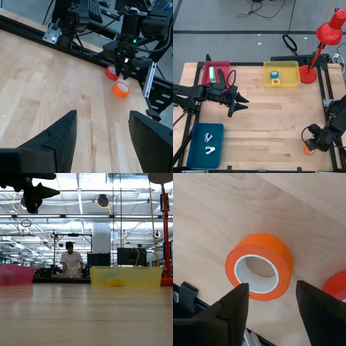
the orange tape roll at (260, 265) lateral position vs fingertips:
0.7 centimeters to the left.
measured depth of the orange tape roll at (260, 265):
16.5 centimeters.
